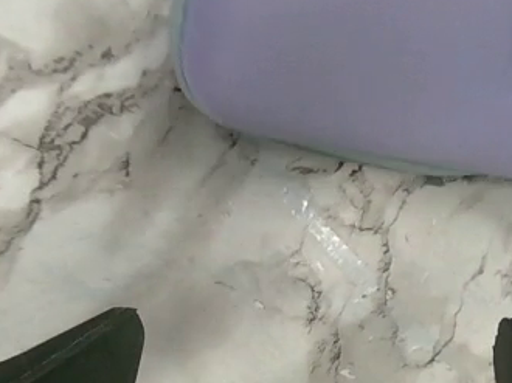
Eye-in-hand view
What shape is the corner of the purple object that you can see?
The corner is smoothly rounded.
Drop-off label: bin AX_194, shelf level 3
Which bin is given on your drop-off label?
Bin AX_194
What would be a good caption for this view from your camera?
A purple object with rounded corners rests on a marble-patterned surface, seen between dark gripper fingers.
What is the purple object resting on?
It is resting on a pale surface with a marble pattern.
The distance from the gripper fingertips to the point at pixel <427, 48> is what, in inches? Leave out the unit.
3.4
